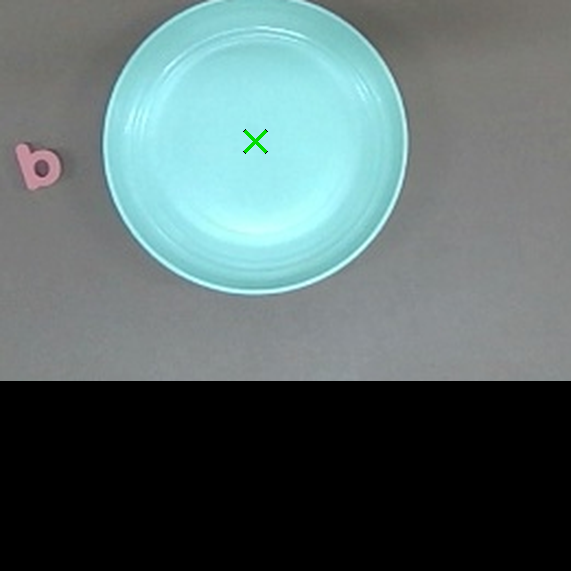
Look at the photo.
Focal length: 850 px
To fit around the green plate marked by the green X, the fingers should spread 19.8 cm.
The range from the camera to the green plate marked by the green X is 56.7 cm.
